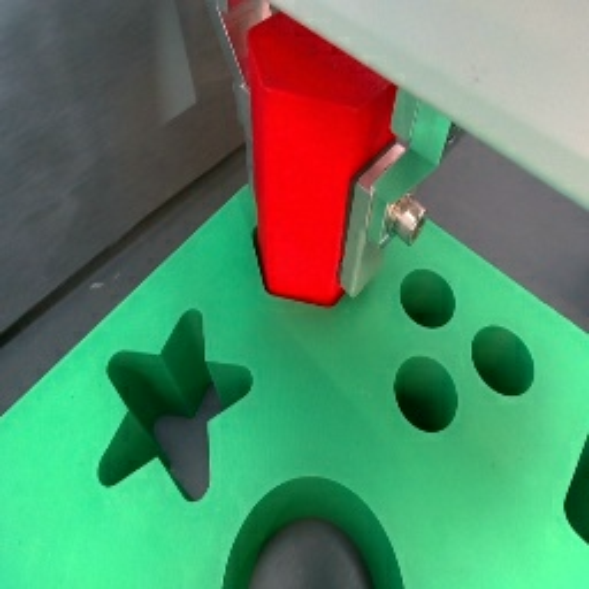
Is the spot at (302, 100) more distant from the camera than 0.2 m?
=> no
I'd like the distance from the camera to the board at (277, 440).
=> I'd estimate 0.122 m.
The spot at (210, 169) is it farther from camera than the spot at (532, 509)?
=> yes
